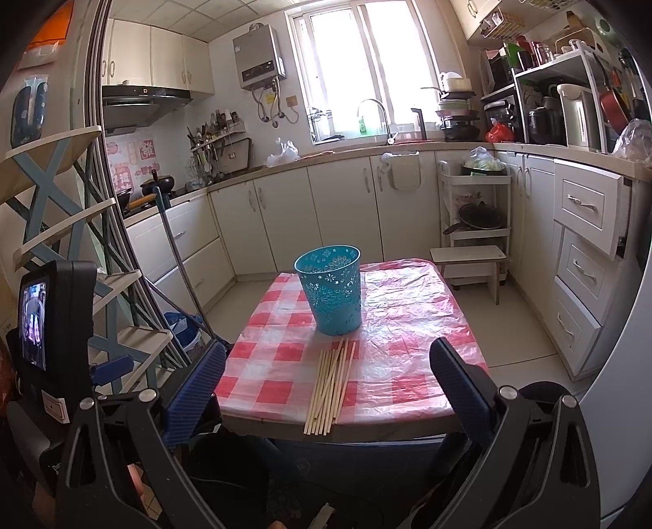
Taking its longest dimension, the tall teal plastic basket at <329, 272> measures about 19 centimetres.
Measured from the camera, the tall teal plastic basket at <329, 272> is 44 centimetres away.
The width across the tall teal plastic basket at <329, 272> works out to 11 centimetres.
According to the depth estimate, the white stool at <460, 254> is 109 centimetres from the camera.
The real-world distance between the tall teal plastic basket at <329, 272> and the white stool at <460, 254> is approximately 91 centimetres.
